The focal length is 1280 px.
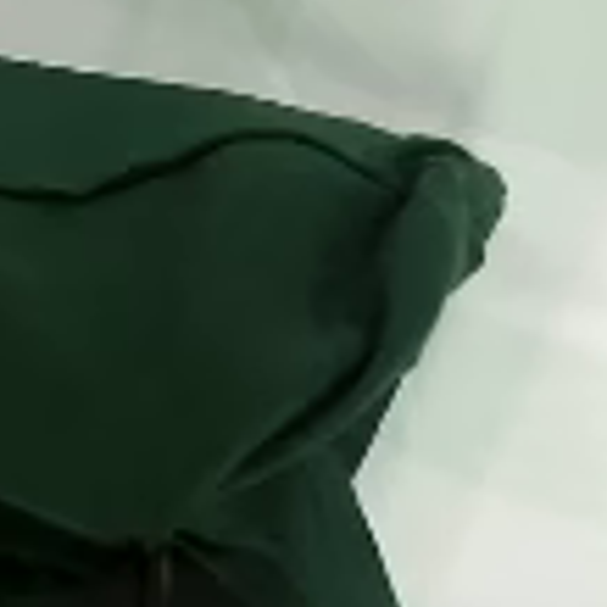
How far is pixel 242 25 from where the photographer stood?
0.296m

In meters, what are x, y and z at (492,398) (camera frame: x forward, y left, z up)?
(0.317, -0.045, -0.023)

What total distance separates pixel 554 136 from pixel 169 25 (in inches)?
3.59

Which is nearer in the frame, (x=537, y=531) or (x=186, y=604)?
(x=186, y=604)

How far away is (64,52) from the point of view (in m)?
0.299

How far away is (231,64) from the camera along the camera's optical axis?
29.8 cm

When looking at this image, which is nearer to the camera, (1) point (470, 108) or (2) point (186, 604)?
(2) point (186, 604)

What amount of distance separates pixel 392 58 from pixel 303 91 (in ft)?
0.070

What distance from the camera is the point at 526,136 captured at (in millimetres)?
300

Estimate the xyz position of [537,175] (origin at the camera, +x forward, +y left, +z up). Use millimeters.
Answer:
(302, -53, 29)

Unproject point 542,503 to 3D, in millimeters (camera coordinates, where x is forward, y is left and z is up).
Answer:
(324, -58, -50)

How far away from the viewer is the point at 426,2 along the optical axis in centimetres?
29.3

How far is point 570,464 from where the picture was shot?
321mm

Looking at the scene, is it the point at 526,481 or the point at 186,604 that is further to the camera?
the point at 526,481

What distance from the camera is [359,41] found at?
0.296 meters

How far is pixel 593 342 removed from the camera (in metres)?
0.313

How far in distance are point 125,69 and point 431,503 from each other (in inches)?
5.17

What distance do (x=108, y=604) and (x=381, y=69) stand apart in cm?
16.7

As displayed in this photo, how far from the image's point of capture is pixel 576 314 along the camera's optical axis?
12.24 inches

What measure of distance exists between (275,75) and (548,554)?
0.449 ft

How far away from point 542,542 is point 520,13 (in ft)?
0.423
